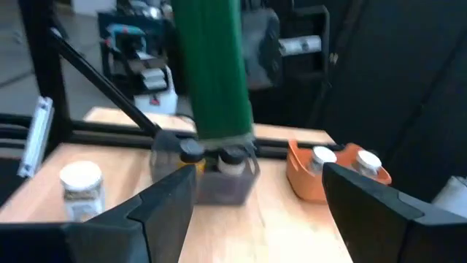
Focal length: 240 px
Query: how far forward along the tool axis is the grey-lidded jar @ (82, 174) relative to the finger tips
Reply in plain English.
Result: The along-axis distance from the fingertips to the grey-lidded jar @ (82, 174) works out to 176 mm.
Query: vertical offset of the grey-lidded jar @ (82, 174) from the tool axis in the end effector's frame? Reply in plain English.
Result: The gripper-frame vertical offset from the gripper line to the grey-lidded jar @ (82, 174) comes out to 105 mm down.
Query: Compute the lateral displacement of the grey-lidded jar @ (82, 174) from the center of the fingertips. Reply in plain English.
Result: The sideways correction needed to align the end effector with the grey-lidded jar @ (82, 174) is 214 mm left.
